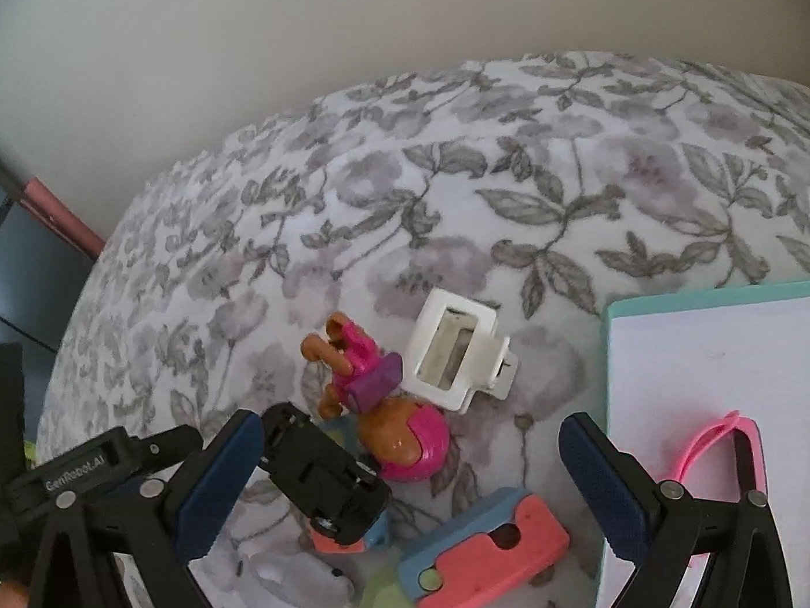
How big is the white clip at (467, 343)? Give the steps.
Real size ≈ 5.1 cm
Edge pixels: (443, 408), (482, 304)
Apparent size = √((482 - 443)² + (408 - 304)²) = 111 px
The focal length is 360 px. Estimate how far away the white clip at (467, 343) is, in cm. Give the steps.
Distance from the camera = focal length × real size / apparent size = 360 × 5.1 / 111 = 16.5 cm
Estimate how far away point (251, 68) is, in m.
0.412
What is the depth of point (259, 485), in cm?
18.8
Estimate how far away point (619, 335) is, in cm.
15.0
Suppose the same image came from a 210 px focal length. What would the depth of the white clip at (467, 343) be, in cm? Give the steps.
Distance from the camera = focal length × real size / apparent size = 210 × 5.1 / 111 = 9.6 cm
